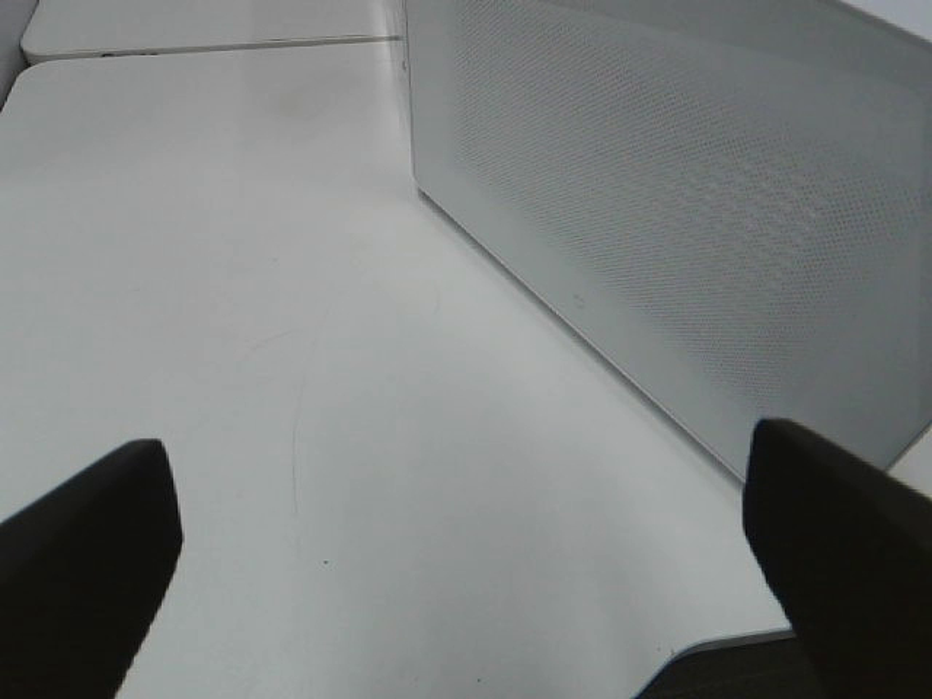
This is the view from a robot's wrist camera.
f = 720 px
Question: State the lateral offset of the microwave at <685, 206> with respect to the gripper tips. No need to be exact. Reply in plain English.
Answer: Just about 10 centimeters right.

